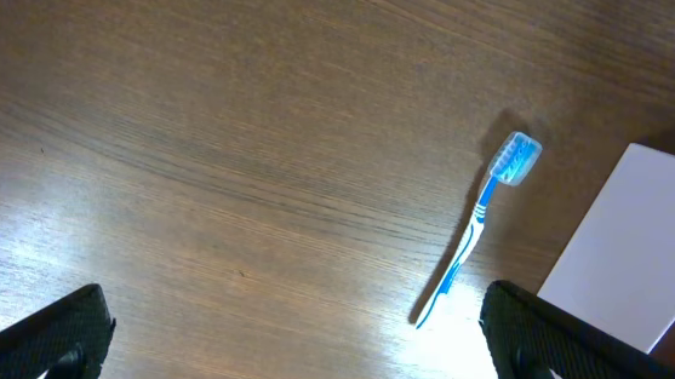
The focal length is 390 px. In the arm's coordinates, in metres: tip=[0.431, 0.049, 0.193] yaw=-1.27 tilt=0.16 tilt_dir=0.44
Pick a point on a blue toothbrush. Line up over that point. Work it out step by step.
Blue toothbrush: at (519, 153)
Spot straight below the gripper: (305, 130)
Error right in the image ~ 0.151 m
Error up in the image ~ -0.011 m
Image right, in the arm's axes = (cos(yaw), sin(yaw)) = (cos(-1.27), sin(-1.27)) = (0.296, -0.955)
Image up, in the arm's axes = (-sin(yaw), cos(yaw)) = (0.955, 0.296)
Move = error right * image right + error up * image up = 0.151 * (0.296, -0.955) + (-0.011) * (0.955, 0.296) = (0.034, -0.147) m
New position = tip + move = (0.431, 0.049) + (0.034, -0.147) = (0.465, -0.098) m
Length of the move = sqrt(0.034**2 + (-0.147)**2) = 0.151 m
Already lined up (within 0.02 m)? 0.151 >= 0.02, so no
